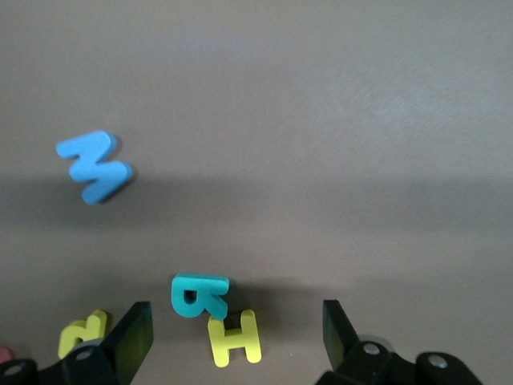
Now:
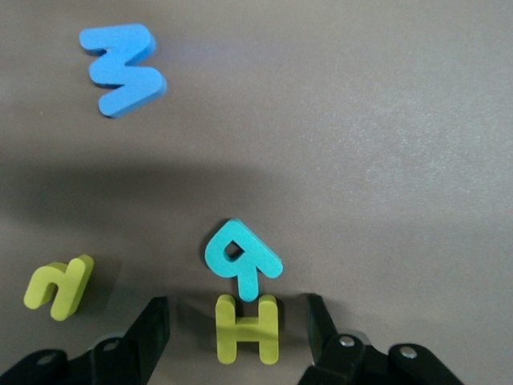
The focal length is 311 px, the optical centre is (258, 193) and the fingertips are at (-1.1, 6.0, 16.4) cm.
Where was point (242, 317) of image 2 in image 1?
[231, 329]
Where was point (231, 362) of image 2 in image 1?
[226, 365]
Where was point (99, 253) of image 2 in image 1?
[108, 307]
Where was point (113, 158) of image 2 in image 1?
[103, 234]
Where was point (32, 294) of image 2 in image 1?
[64, 349]
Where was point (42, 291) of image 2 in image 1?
[71, 345]
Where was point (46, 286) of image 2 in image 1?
[73, 341]
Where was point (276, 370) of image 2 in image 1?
[266, 365]
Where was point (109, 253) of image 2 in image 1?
[115, 306]
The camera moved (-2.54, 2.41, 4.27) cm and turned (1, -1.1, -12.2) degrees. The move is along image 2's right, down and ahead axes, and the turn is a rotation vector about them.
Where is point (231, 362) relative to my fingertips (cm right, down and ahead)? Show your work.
In image 1: (226, 365)
Lens distortion: small
Corrected for the turn = (226, 365) rotated by (-1, 1.1, 12.2) degrees = (195, 361)
Parallax in x = 195 - 231 = -36 px
Pixels from centre = 195 - 258 = -63 px
Depth = (focal length * move right - pixels from centre * move ahead) / parallax = (311 * (-2.54) - (-63) * 4.27) / (-36) = (-789.94 - (-269.01)) / (-36) = -520.93 / (-36) = 14.5 cm
Right of the camera = (x - centre x) * depth / focal length = (231 - 258) * 14.5 / 311 = -1.3 cm
Down from the camera = (y - centre y) * depth / focal length = (362 - 193) * 14.5 / 311 = 7.9 cm
Offset = (right, down, depth) - fingertips = (-1.3, 7.9, 14.5) - (-1.1, 6.0, 16.4) = (-0.2, 1.9, -1.9) cm
Between the fingers? maybe
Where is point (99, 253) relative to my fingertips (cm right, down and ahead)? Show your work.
In image 1: (108, 307)
Lens distortion: small
Corrected for the turn = (108, 307) rotated by (-1, 1.1, 12.2) degrees = (93, 278)
Parallax in y = 278 - 253 = 25 px
Pixels from centre = 278 - 193 = 85 px
Depth = (focal length * move down - pixels from centre * move ahead) / parallax = (311 * 2.41 - 85 * 4.27) / 25 = (749.51 - 362.95) / 25 = 386.56 / 25 = 15.5 cm
Right of the camera = (x - centre x) * depth / focal length = (99 - 258) * 15.5 / 311 = -7.9 cm
Down from the camera = (y - centre y) * depth / focal length = (253 - 193) * 15.5 / 311 = 3.0 cm
Offset = (right, down, depth) - fingertips = (-7.9, 3.0, 15.5) - (-1.1, 6.0, 16.4) = (-6.8, -3.0, -0.9) cm
Between the fingers? no
